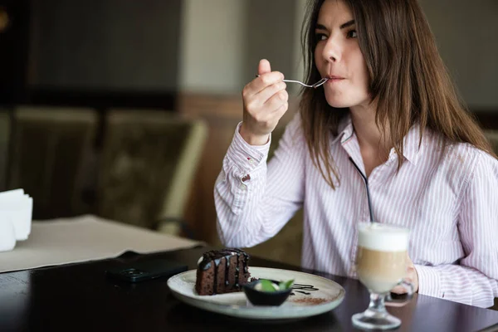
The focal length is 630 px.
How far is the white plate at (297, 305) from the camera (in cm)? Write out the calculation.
Edge pixels: (167, 286), (343, 300)
Real size across the view ≈ 27.7 cm
Apparent size = √((343 − 167)² + (300 − 286)²) = 177 px
Distance = focal length × real size ÷ apparent size = 630 × 27.7 ÷ 177 = 98.6 cm
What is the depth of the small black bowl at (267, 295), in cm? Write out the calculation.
Edge pixels: (243, 289), (292, 289)
Real size across the view ≈ 7.0 cm
Apparent size = 292 − 243 = 49 px
Distance = focal length × real size ÷ apparent size = 630 × 7.0 ÷ 49 = 90.0 cm
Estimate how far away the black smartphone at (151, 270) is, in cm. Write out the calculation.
Edge pixels: (107, 276), (186, 265)
Real size across the view ≈ 14.8 cm
Apparent size = √((186 − 107)² + (276 − 265)²) = 80 px
Distance = focal length × real size ÷ apparent size = 630 × 14.8 ÷ 80 = 116.5 cm
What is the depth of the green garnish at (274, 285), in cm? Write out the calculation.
Edge pixels: (258, 284), (292, 284)
Real size across the view ≈ 5.0 cm
Apparent size = 292 − 258 = 34 px
Distance = focal length × real size ÷ apparent size = 630 × 5.0 ÷ 34 = 92.6 cm
